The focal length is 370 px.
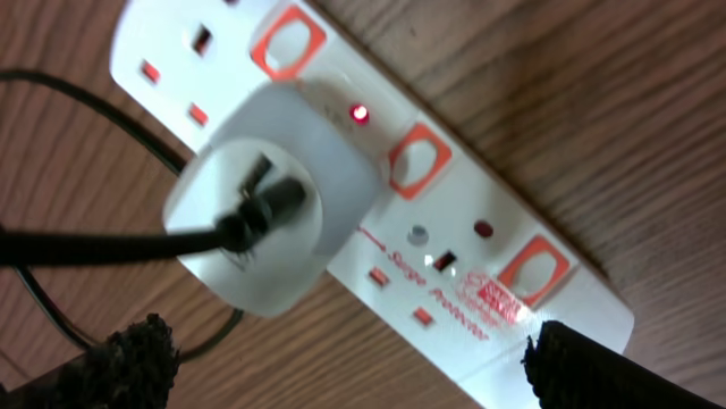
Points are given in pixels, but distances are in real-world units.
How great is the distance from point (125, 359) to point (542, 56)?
143 mm

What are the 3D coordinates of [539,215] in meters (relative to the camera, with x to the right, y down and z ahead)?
(0.068, 0.005, 0.138)

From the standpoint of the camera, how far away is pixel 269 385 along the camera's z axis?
206 millimetres

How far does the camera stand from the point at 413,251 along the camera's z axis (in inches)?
5.02

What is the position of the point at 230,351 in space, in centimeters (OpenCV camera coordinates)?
(-7.2, 8.3, 20.4)

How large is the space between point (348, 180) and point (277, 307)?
0.048 m

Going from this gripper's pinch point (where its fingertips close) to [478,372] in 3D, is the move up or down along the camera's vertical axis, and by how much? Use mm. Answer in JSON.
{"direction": "down", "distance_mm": 29}

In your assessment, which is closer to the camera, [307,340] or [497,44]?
[497,44]

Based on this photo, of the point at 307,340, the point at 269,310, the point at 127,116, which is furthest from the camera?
the point at 307,340

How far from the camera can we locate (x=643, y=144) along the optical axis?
0.403 ft

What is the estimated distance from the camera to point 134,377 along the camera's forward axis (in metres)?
0.078

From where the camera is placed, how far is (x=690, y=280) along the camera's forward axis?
13.4 cm

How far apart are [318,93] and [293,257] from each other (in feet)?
0.170

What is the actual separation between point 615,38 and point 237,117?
11.8 cm

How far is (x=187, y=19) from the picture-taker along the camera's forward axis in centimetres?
11.8

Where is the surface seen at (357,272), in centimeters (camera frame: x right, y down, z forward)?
(-0.1, 2.5, 13.6)

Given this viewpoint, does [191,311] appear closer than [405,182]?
No

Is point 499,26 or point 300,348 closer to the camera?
point 499,26

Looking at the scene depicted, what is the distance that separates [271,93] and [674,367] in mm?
183

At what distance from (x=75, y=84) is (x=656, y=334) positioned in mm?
271

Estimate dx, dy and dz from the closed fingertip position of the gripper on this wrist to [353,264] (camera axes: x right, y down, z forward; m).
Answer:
(-0.002, -0.012, 0.040)

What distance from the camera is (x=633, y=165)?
126mm

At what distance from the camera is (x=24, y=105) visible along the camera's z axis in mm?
179

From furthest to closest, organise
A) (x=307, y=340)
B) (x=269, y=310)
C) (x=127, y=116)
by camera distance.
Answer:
1. (x=307, y=340)
2. (x=127, y=116)
3. (x=269, y=310)

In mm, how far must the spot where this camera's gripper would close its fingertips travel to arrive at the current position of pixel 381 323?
83

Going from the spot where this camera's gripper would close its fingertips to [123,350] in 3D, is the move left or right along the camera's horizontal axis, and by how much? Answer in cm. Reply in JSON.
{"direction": "left", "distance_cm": 4.8}

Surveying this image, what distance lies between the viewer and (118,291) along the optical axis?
0.683ft
